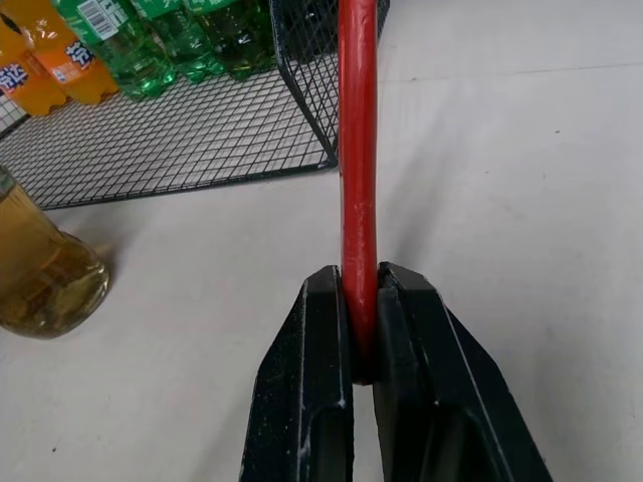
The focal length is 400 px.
Does the gap between the lens and pixel 285,238 exceed 300 millimetres?

No.

Find the real distance, not the image one, between pixel 337,274 and the opener at 357,151. A rough figure will do.

26 millimetres.

Which has the larger depth value, pixel 145,63 or the opener at 357,151?

Pixel 145,63.

